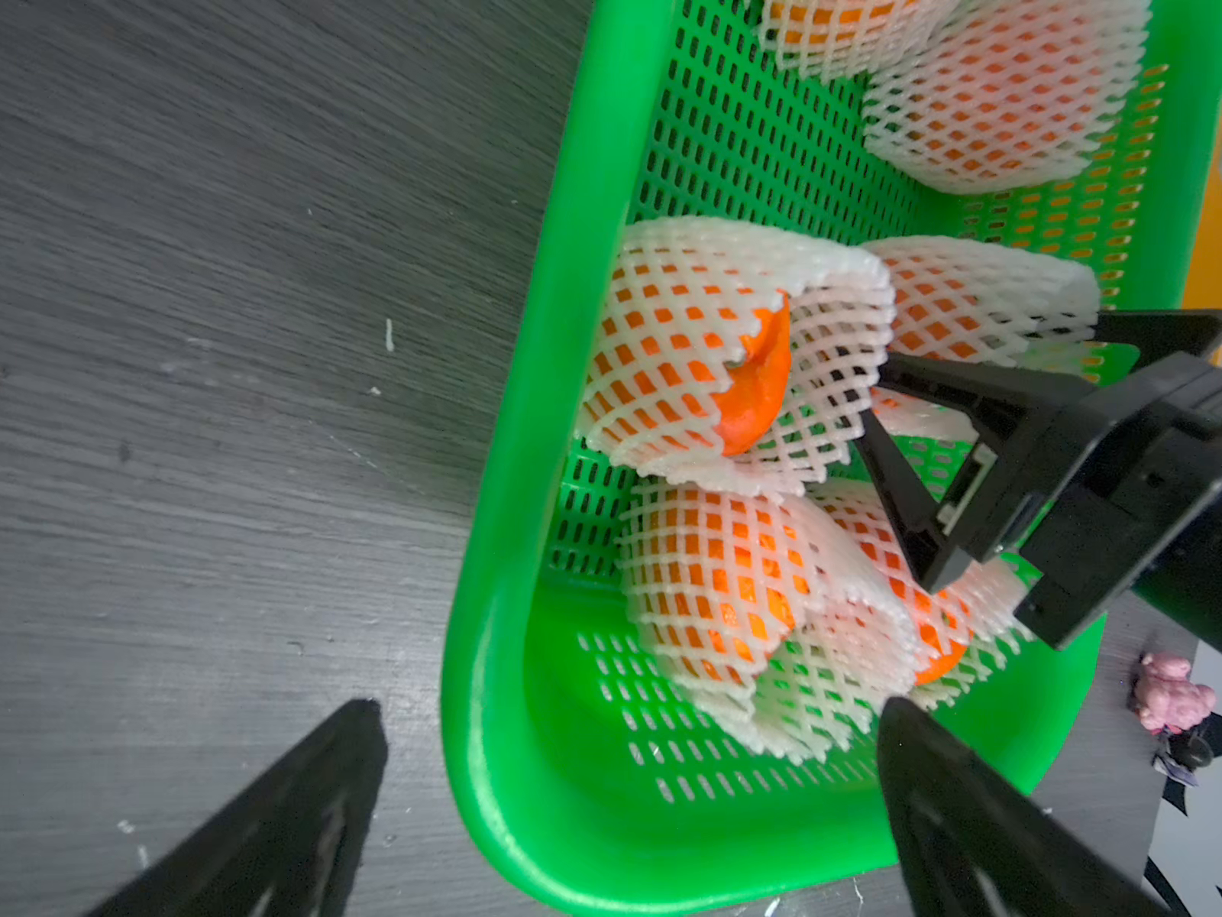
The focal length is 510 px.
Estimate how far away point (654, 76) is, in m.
0.103
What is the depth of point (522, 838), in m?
0.101
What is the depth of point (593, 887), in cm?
10.9
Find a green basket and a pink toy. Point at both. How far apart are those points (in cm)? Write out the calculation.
Green basket: at (621, 810), depth ≈ 12.5 cm
Pink toy: at (1171, 701), depth ≈ 47.1 cm
Gap in the image plane ≈ 53.0 cm
Depth gap = 47.1 − 12.5 = 34.6 cm
Total distance = √(gap in the image plane² + depth gap²) = √(53.0² + 34.6²) = 63.3 cm
